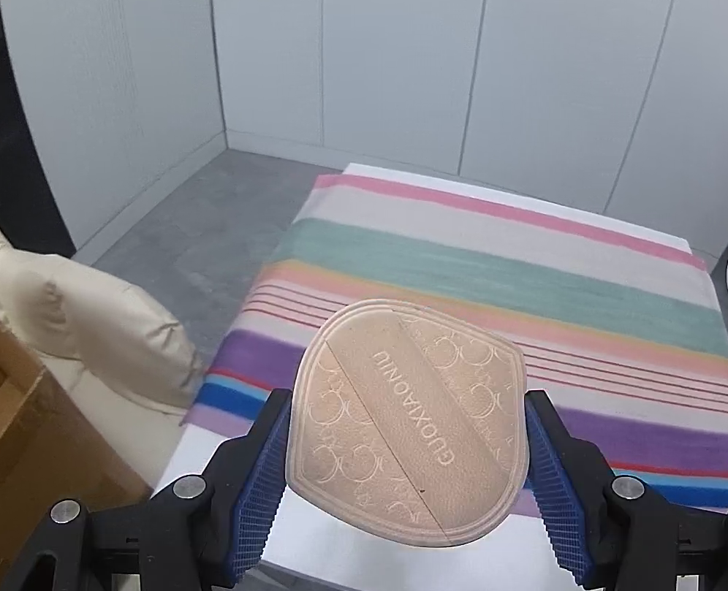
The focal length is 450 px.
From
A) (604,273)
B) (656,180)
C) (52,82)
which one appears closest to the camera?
(604,273)

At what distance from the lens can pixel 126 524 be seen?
7.0 centimetres

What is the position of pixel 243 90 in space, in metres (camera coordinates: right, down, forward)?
(-0.436, -0.713, 1.426)

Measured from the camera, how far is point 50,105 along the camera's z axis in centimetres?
85.1

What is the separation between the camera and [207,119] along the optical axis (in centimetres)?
146.8

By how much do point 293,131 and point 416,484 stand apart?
1518 mm

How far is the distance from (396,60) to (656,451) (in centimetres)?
117.3

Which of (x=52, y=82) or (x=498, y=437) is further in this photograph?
(x=52, y=82)

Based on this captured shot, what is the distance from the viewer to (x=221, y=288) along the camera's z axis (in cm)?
112.3

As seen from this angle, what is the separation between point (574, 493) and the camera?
73mm

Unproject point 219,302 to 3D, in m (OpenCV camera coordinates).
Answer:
(-0.364, 0.017, 1.089)

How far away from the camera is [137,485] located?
308 millimetres

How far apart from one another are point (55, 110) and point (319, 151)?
0.886m

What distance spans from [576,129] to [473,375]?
1.204 metres

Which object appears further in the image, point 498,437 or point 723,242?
point 723,242

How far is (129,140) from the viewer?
1164 mm

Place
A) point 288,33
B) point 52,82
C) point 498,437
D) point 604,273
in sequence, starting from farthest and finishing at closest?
point 288,33 > point 52,82 > point 604,273 > point 498,437

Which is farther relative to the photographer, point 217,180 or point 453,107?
point 217,180

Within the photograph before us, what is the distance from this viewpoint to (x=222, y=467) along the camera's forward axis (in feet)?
0.281

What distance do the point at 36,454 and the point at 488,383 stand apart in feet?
0.819

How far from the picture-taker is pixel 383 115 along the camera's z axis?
1298 mm

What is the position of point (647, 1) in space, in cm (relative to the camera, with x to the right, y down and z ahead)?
(66.8, -71.4, 74.6)
